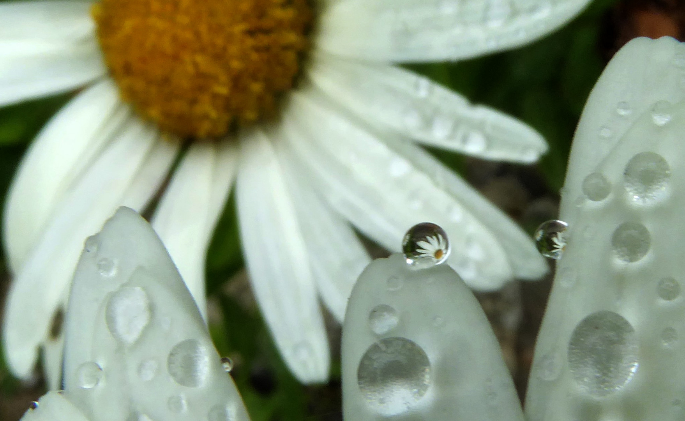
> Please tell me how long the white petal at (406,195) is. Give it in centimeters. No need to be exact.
The length of the white petal at (406,195) is about 2 cm.
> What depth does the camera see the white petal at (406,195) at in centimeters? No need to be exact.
The white petal at (406,195) lies at roughly 8 cm from the camera.
